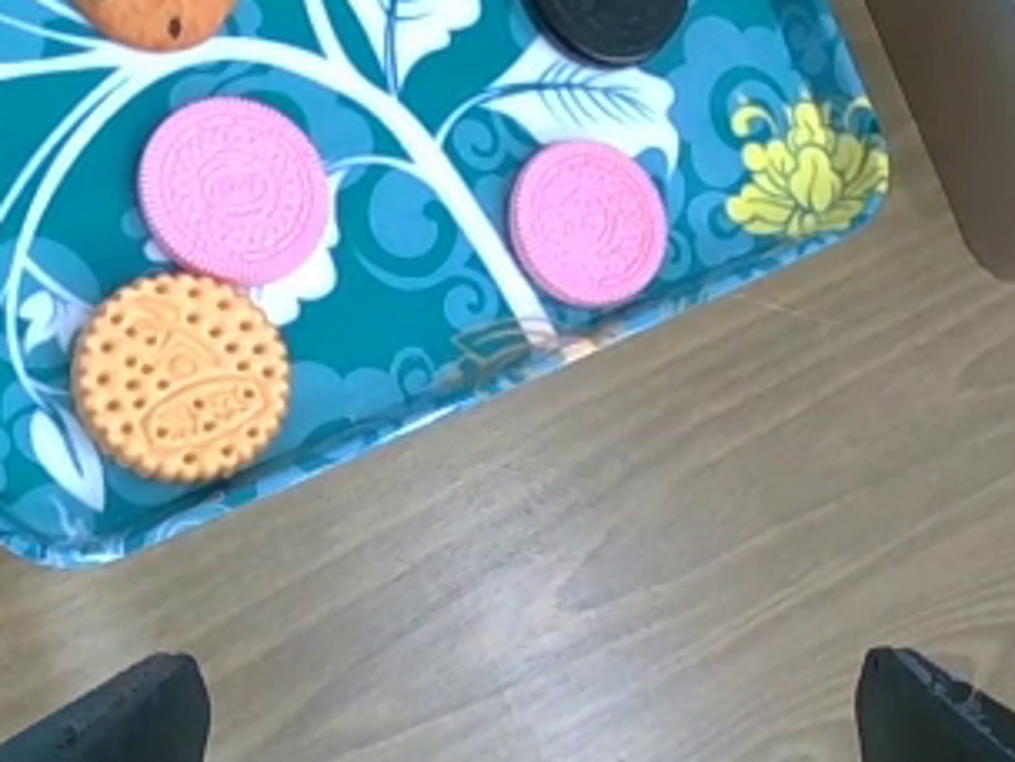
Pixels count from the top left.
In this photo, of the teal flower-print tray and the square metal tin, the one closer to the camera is the teal flower-print tray.
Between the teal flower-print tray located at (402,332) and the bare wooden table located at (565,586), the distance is 7.8 centimeters.
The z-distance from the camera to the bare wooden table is 34.2 centimeters.
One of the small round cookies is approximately 4.5 centimeters in width.
